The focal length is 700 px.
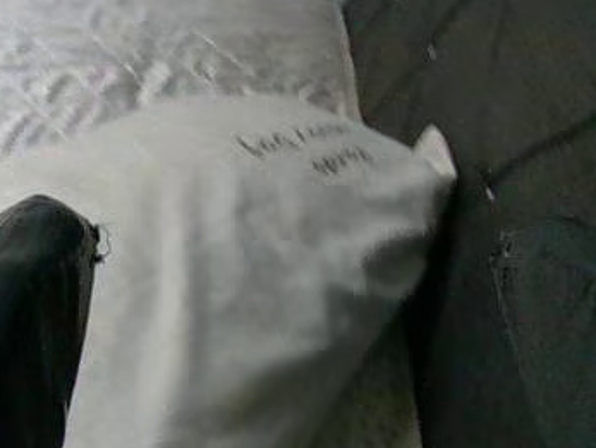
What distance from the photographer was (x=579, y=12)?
19.36 inches

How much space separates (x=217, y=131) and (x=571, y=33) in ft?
0.89

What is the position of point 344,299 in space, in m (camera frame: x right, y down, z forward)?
(0.030, 0.050, 0.467)

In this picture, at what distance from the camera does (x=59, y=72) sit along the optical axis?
88.8 cm

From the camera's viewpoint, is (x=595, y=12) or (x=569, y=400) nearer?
(x=569, y=400)

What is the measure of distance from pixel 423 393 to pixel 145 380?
31.1 centimetres

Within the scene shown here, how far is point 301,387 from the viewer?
1.346 ft

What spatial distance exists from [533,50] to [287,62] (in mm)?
611

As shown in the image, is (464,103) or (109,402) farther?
(464,103)

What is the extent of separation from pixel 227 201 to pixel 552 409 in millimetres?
391

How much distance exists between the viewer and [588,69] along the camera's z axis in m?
0.46

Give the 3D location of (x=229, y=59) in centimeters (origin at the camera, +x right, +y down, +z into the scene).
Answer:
(-10.6, -25.3, 106.4)

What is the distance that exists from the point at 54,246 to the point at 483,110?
57.2cm

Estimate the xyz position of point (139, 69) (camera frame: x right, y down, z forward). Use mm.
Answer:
(-221, -216, 959)

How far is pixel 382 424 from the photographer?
22.30 inches

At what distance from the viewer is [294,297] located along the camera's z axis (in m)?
0.43

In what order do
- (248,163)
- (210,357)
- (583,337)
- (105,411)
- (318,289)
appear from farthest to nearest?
(248,163) → (318,289) → (210,357) → (105,411) → (583,337)

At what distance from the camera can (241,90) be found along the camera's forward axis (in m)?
0.99

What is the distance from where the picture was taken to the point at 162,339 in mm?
363

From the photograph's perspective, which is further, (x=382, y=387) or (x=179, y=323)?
(x=382, y=387)

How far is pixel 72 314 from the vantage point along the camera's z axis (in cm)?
9.0

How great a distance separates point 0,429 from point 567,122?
46.6 centimetres

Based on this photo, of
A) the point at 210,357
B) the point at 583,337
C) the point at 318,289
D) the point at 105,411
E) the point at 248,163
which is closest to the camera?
the point at 583,337
